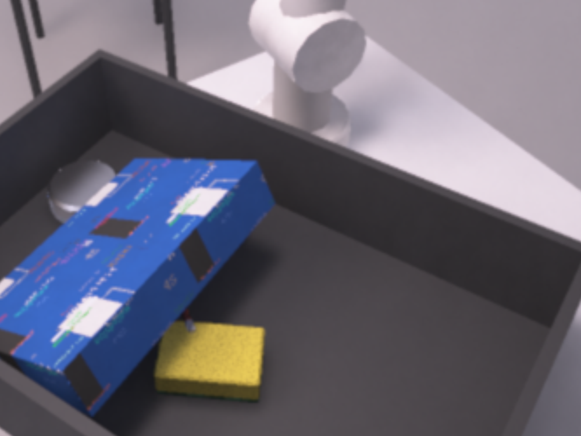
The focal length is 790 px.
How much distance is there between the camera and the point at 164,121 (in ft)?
3.124

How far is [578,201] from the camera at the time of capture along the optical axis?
0.969 meters

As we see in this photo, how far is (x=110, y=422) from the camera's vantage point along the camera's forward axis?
740 millimetres

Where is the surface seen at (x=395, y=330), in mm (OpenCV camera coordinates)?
(105, 113, 827)

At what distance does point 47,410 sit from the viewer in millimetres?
617

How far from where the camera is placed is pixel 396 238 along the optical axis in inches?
34.27

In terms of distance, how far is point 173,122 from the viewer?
946 mm

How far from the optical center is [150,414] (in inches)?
29.45

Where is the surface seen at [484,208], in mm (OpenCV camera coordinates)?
(184, -10, 787)

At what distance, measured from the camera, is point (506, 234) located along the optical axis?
787 mm

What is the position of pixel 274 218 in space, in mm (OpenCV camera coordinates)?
(-19, 1, 926)

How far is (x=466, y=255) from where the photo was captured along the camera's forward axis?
0.833m
